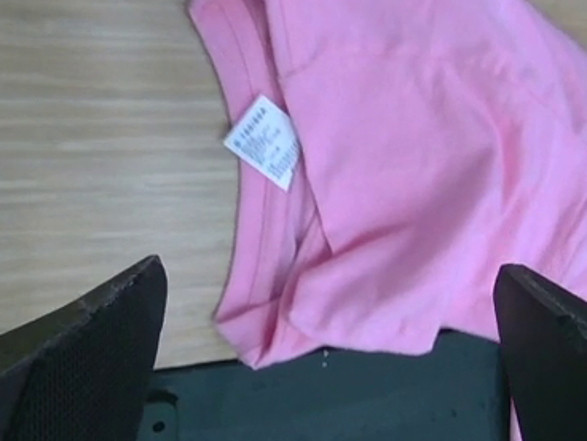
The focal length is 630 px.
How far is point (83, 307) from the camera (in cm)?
11.0
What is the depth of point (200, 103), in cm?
29.5
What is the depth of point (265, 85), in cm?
30.3
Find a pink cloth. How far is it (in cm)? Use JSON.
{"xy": [469, 144], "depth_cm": 32.4}
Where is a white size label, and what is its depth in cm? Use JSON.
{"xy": [263, 141], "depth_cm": 30.6}
